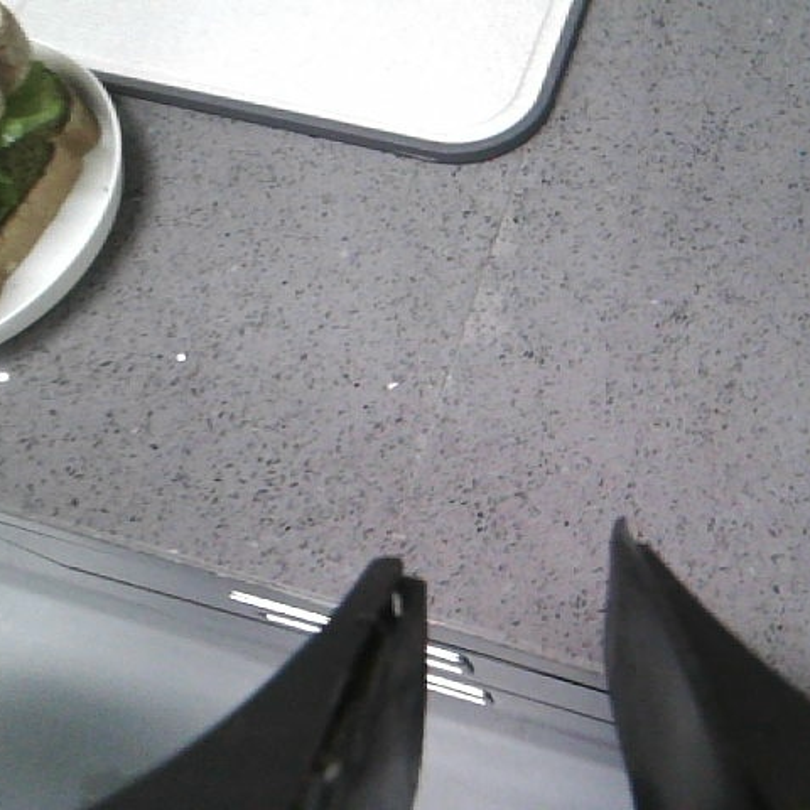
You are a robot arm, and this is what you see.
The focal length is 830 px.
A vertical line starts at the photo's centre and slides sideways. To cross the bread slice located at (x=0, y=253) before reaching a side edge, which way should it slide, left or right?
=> left
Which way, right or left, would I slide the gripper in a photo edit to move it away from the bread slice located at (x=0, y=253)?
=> right
